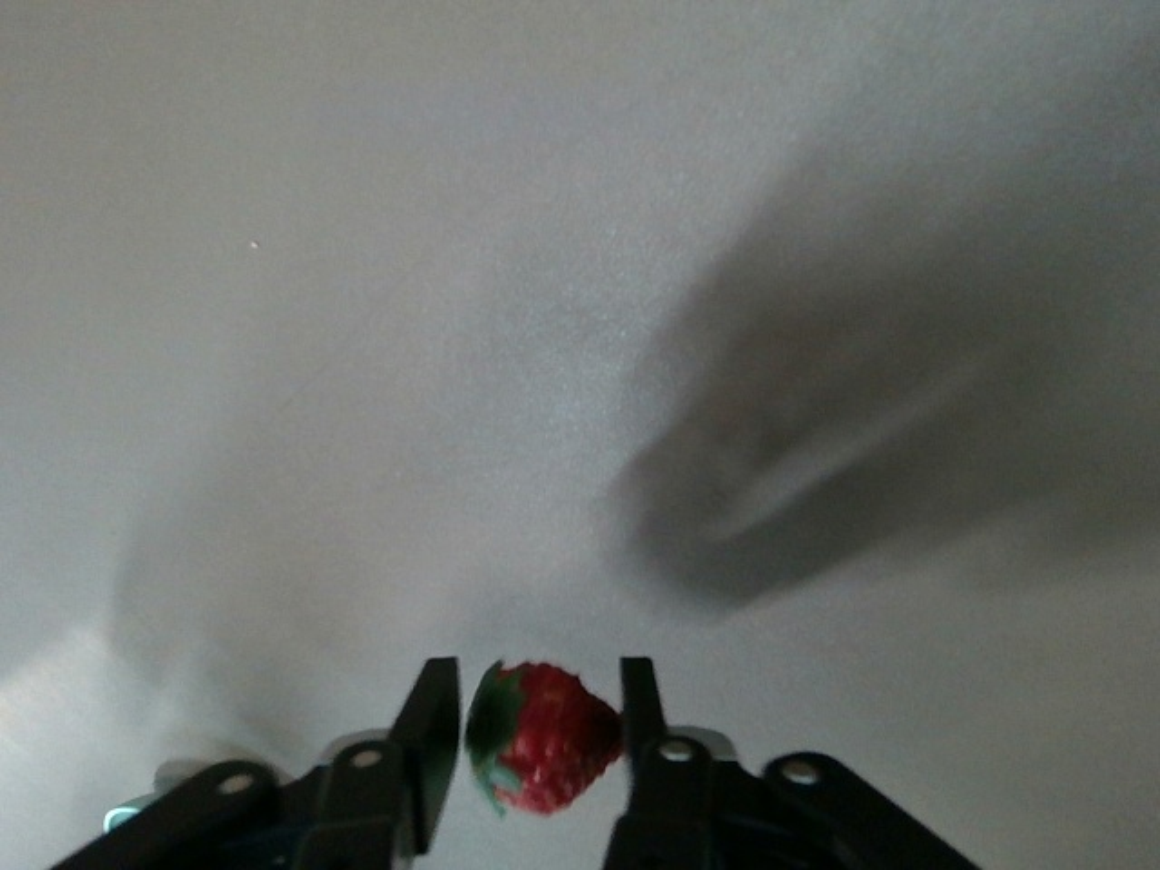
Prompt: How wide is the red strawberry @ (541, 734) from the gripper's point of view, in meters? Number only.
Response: 0.031

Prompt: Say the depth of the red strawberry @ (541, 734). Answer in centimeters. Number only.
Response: 14.4

